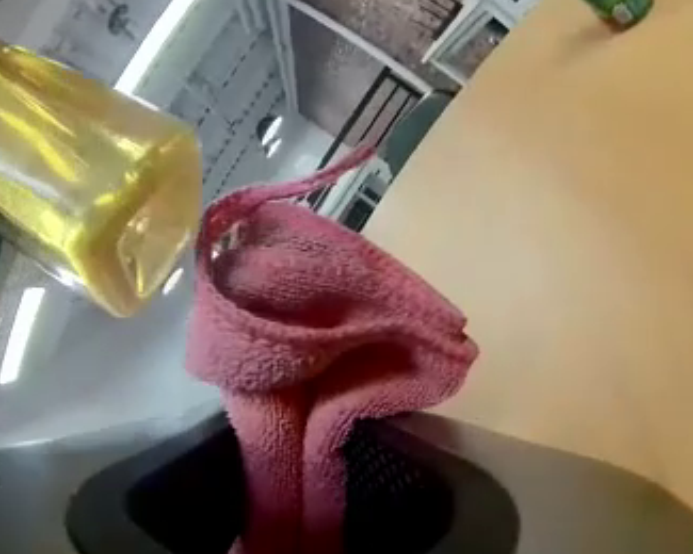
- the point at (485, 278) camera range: 245 mm
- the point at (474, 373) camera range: 199 mm
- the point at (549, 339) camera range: 163 mm
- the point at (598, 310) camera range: 144 mm
